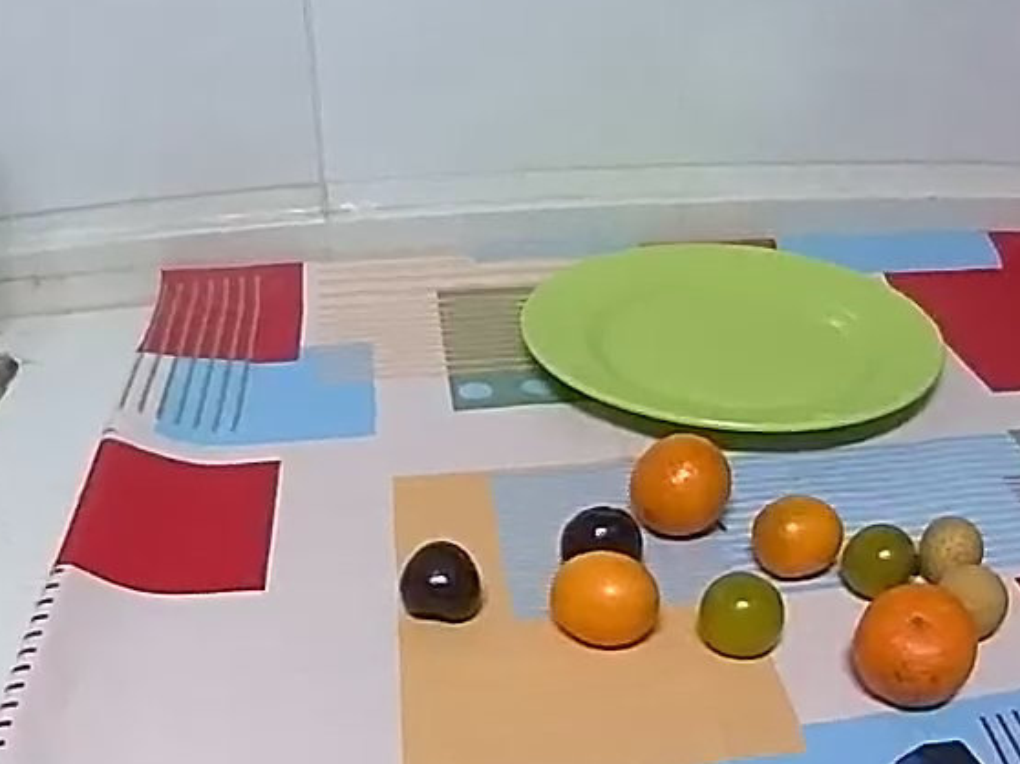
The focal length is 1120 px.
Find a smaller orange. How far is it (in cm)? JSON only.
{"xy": [684, 479], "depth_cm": 41.7}
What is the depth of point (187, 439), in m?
0.517
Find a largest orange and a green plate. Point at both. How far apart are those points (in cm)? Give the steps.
Largest orange: at (918, 644), depth ~ 32.7 cm
Green plate: at (735, 339), depth ~ 57.5 cm
Offset across the image ~ 11.6 cm
Depth offset = 57.5 - 32.7 = 24.8 cm
Total distance = sqrt(offset across the image**2 + depth offset**2) = sqrt(11.6**2 + 24.8**2) = 27.4 cm
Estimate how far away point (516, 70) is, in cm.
63.4
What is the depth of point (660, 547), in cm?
42.5
